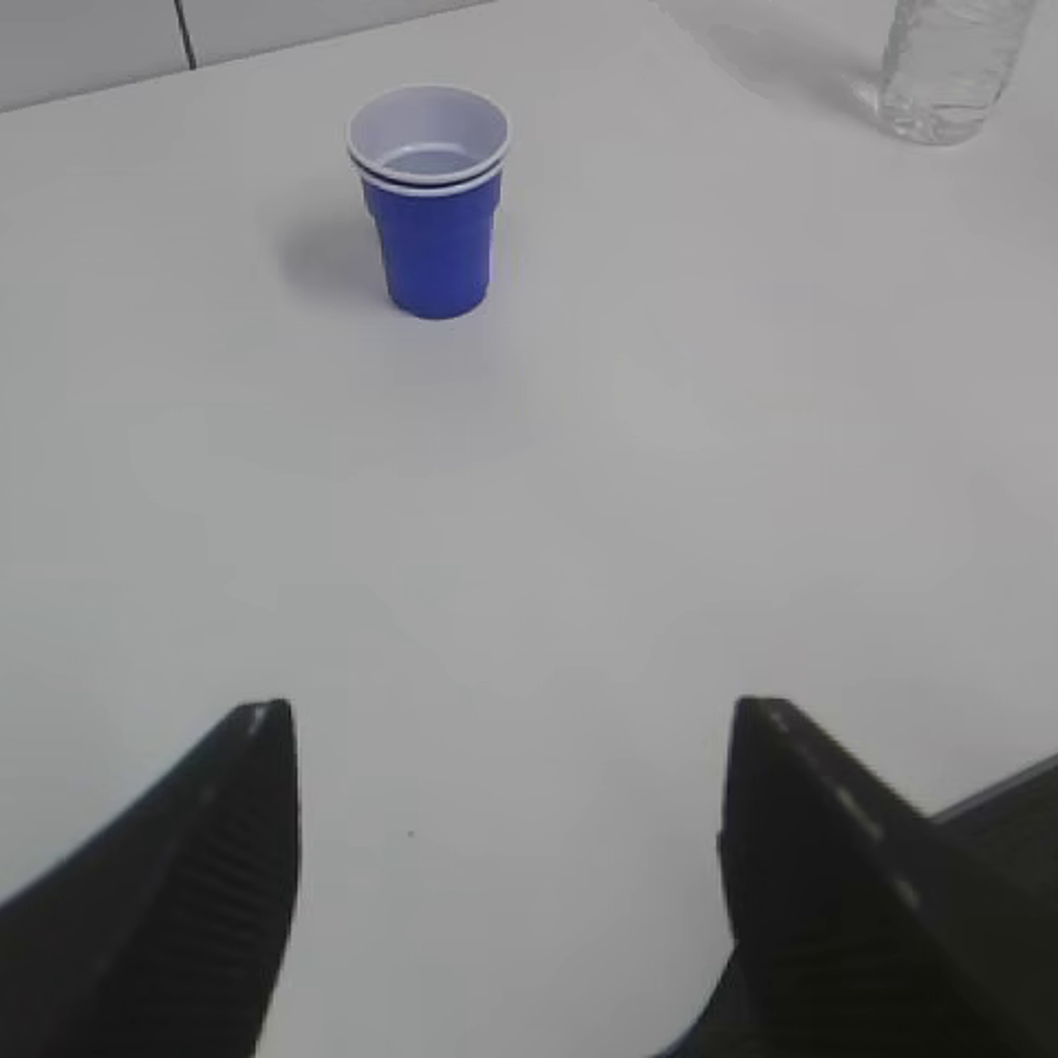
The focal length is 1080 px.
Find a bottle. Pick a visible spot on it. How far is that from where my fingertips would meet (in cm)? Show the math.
Where the fingertips would meet: at (510, 780), depth ≈ 12.0 cm
Bottle: at (953, 49), depth ≈ 57.8 cm
Forward = object depth - fingertip depth = 57.8 - 12.0 = 45.8 cm
Right of the fingertips ≈ 24.2 cm
Down from the fingertips ≈ -26.7 cm
Total distance = sqrt(forward^2 + right^2 + down^2) = sqrt(45.8^2 + 24.2^2 + (-26.7)^2) = 58.3 cm
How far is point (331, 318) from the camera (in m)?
0.530
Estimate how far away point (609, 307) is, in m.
0.532
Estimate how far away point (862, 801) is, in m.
0.093
